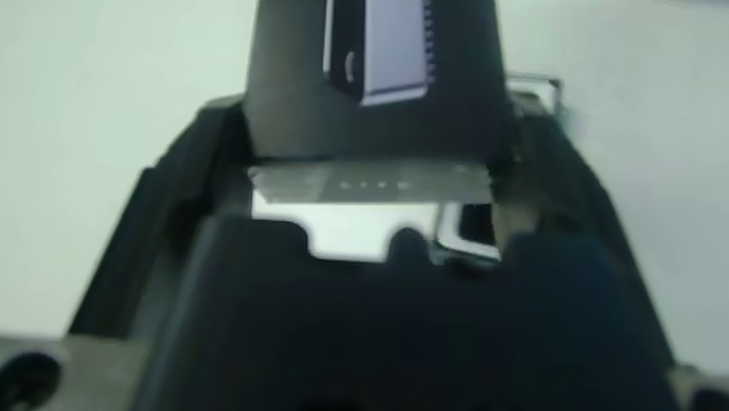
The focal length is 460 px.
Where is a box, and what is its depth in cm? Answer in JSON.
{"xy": [375, 68], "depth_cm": 9.8}
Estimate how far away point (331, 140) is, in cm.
9.2
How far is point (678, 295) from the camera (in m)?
0.200
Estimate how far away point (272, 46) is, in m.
0.102
